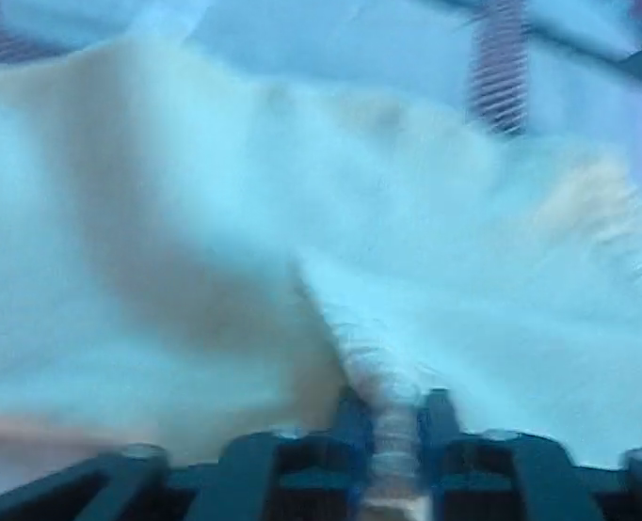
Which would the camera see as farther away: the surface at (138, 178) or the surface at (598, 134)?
the surface at (598, 134)
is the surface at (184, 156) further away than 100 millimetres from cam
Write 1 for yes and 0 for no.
1
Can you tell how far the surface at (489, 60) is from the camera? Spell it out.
three hundred seventeen millimetres
